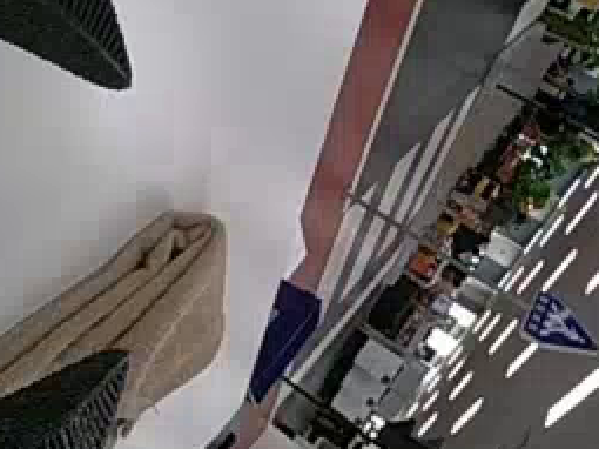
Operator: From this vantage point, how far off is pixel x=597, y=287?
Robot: 6475 mm.
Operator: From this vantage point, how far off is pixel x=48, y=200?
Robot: 297 mm.
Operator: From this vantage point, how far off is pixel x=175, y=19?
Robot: 295 mm.
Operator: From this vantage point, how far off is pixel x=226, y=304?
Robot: 630 mm.
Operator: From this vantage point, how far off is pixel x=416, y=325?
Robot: 9070 mm.
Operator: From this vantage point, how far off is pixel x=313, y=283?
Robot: 4611 mm.
